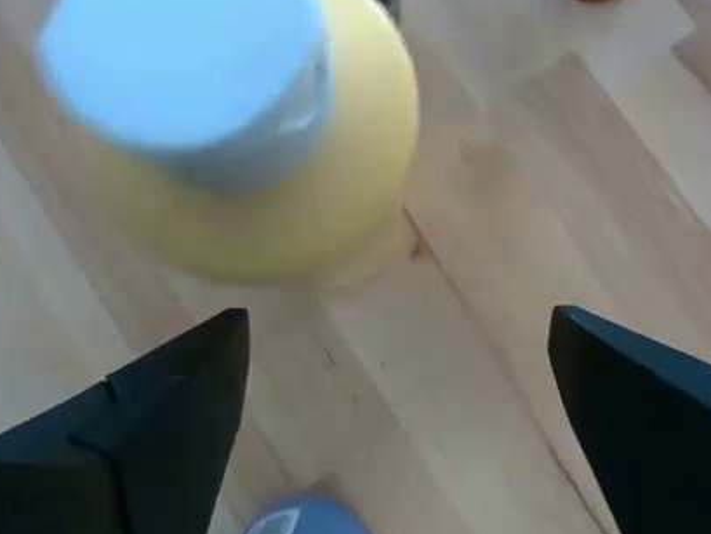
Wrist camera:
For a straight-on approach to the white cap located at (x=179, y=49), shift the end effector 2.8 centimetres to the left and 5.4 centimetres up.
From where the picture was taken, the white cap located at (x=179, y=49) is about 5.4 centimetres away.
